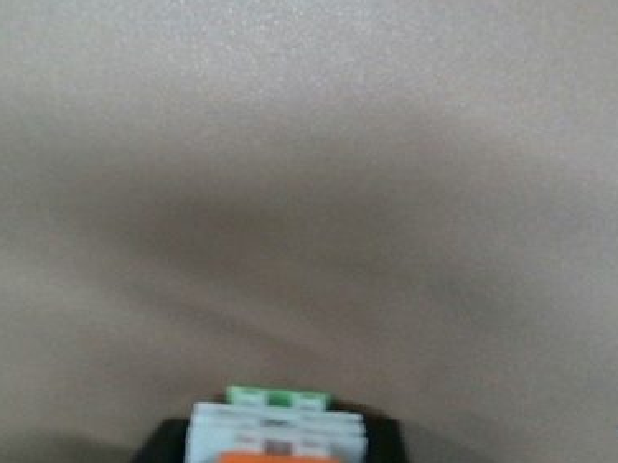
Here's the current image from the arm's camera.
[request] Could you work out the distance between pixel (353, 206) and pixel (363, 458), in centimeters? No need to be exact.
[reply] about 6 centimeters
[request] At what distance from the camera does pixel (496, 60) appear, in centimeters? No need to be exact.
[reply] about 14 centimeters
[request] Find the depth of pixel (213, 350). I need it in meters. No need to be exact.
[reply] about 0.15 meters
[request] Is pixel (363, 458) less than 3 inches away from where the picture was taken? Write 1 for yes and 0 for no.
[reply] 0
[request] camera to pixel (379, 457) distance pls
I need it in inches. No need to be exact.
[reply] about 6 inches
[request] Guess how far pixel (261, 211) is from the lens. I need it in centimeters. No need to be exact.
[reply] about 14 centimeters
